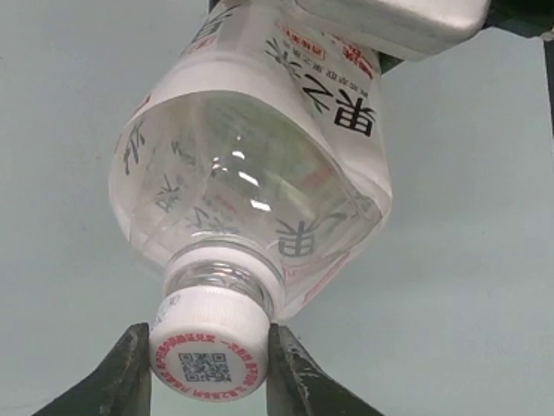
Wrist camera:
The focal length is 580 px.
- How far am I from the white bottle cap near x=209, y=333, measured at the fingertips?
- 16 millimeters
